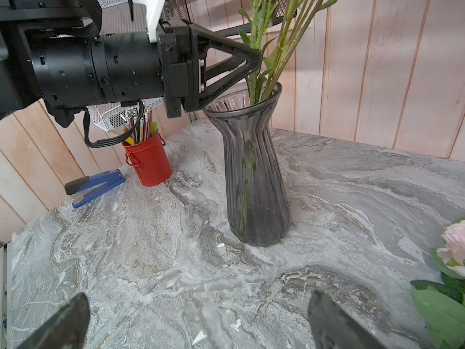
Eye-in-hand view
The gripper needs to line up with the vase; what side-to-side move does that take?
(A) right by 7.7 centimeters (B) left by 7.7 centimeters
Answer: (A) right by 7.7 centimeters
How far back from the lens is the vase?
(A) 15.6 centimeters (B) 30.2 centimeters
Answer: (B) 30.2 centimeters
